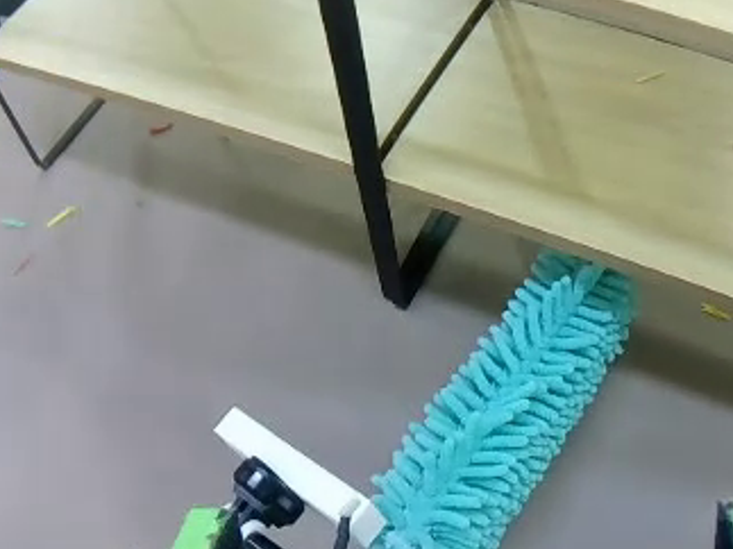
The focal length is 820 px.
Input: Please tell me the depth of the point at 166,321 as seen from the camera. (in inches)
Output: 26.7 in.
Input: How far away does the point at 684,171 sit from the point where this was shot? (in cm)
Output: 48.9 cm.
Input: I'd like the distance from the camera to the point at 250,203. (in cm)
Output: 73.0 cm.
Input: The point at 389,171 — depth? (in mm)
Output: 518 mm.
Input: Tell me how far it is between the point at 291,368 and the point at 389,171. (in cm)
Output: 19.6 cm.
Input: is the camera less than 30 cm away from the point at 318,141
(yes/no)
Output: No.
